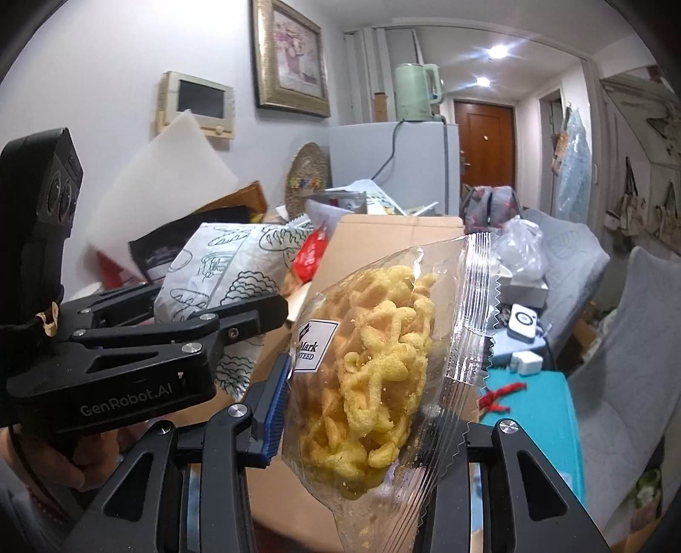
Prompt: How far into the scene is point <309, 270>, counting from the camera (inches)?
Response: 20.3

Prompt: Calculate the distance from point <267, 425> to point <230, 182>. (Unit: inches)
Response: 24.2

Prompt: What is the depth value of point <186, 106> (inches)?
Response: 15.3

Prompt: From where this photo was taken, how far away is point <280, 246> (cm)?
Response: 13.6

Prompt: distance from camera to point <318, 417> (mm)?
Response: 75

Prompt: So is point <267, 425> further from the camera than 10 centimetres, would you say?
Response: no

